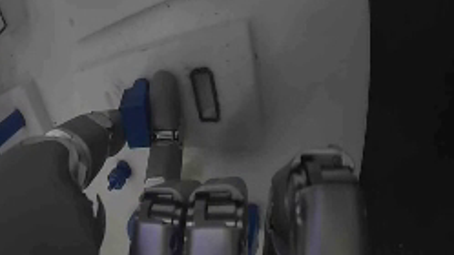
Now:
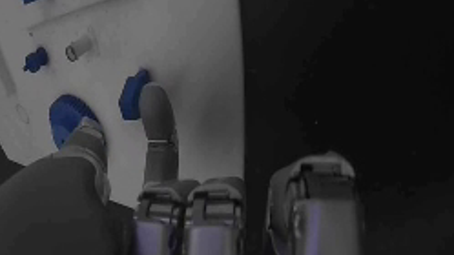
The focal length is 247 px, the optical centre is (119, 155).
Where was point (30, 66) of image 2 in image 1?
[115, 185]
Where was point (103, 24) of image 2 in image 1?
[212, 160]
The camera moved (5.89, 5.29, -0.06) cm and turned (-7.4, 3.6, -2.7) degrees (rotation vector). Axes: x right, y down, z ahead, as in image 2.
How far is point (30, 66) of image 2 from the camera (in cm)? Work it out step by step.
Match in image 1: (115, 185)
Lens distortion: too large to triangulate
Depth ≈ 19.2 cm
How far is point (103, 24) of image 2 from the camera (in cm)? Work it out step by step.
Match in image 1: (212, 160)
Lens distortion: too large to triangulate
Depth ≈ 15.0 cm
